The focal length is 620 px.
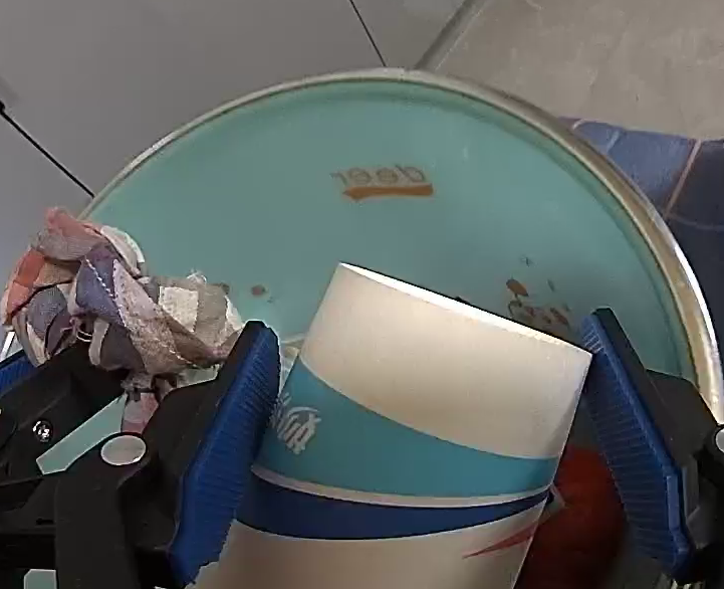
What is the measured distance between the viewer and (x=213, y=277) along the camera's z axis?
0.857 feet

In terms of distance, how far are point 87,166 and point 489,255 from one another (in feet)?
1.546

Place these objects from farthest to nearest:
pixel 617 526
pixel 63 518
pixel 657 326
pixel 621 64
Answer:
pixel 621 64 > pixel 617 526 > pixel 657 326 > pixel 63 518

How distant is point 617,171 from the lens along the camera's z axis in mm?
135

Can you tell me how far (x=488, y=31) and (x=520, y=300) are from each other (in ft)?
2.799

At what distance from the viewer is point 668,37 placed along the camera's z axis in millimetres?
841

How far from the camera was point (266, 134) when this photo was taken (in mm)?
212

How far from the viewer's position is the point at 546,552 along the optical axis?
8.93 inches

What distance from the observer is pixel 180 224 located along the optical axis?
0.766 ft

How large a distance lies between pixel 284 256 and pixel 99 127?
15.69 inches

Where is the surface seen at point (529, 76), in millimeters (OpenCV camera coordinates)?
(264, -339, 910)

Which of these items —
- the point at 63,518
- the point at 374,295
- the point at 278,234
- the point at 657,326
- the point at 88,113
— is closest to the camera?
the point at 63,518

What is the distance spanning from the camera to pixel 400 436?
9.6cm

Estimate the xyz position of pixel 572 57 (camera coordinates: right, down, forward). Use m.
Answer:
(0.335, -0.370, 0.894)

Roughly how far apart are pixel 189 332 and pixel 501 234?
13.2 centimetres

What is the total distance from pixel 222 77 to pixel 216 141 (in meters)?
0.481

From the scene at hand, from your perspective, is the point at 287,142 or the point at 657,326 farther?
the point at 287,142

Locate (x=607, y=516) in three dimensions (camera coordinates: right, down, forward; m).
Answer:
(0.090, 0.089, 0.215)

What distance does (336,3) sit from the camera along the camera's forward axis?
72.1cm

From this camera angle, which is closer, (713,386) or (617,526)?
(713,386)

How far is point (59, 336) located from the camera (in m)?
0.145

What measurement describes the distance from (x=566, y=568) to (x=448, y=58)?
89.4 centimetres

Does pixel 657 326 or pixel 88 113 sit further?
pixel 88 113
